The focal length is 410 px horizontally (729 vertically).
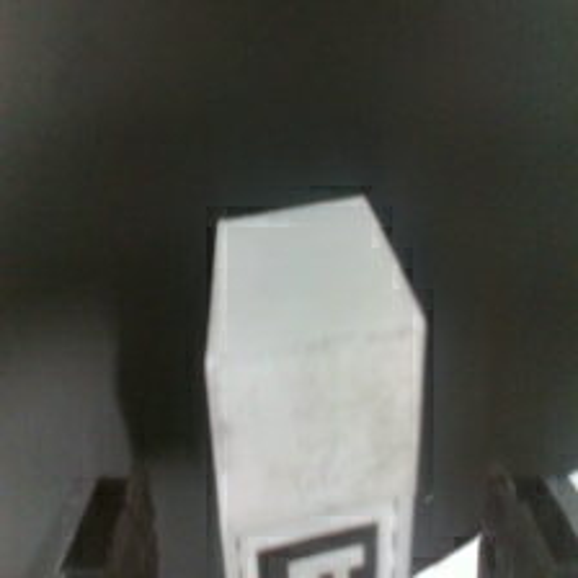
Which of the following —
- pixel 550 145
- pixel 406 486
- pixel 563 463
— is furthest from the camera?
pixel 563 463

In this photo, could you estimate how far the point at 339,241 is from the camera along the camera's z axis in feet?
0.232

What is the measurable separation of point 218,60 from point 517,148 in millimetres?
60

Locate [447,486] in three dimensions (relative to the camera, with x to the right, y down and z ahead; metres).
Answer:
(0.040, 0.029, 0.105)

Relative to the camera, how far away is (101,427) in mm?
89

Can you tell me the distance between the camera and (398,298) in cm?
5.9

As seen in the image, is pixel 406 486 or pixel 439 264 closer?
pixel 406 486

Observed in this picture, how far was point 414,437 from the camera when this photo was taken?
0.061 meters

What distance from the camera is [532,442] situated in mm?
105

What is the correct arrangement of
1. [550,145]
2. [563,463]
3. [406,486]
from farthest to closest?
[563,463] > [550,145] > [406,486]

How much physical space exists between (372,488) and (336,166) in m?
0.035

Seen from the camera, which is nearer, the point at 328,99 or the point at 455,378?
the point at 328,99

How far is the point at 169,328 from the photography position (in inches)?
3.33

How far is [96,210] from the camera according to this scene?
0.077m

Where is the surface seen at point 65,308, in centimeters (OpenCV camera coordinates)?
(-4.5, 0.3, 8.1)

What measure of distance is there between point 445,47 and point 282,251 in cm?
3.8

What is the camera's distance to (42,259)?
7.8 cm

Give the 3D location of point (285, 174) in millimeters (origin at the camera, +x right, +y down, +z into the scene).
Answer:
(-2, -12, 79)

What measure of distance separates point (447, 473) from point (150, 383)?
0.240 ft

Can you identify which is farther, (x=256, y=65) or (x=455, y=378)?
(x=455, y=378)

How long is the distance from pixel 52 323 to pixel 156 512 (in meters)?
0.033

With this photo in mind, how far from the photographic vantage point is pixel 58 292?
0.262 ft
